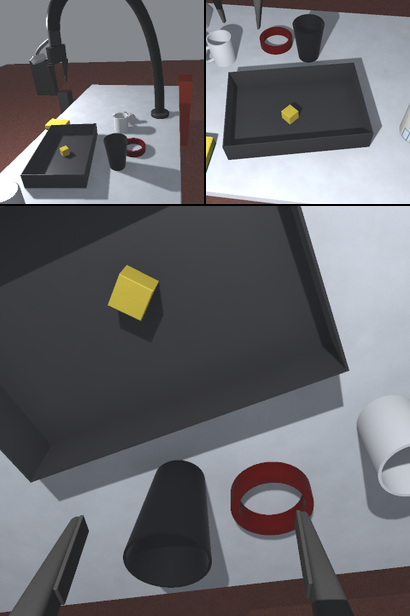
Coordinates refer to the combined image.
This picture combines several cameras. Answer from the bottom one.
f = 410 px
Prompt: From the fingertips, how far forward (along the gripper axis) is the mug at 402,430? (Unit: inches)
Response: Moving straight along its axis, the tool tip reaches the level of the mug at 402,430 after 8.2 in.

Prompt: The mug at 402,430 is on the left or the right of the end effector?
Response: To center on the mug at 402,430, the arm must translate right.

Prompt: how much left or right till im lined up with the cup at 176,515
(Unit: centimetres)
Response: With respect to the gripper tips, the lateral displacement of the cup at 176,515 is 4.0 cm left.

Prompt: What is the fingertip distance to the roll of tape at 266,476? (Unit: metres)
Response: The roll of tape at 266,476 is located 0.332 m from the end effector's fingertips.

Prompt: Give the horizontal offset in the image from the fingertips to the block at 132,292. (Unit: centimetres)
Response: The side-to-side move that centers the gripper on the block at 132,292 is 6.5 cm left.

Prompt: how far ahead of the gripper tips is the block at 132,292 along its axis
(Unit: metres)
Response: Measured along the approach axis, the fingertips are short of the block at 132,292 by 0.242 m.

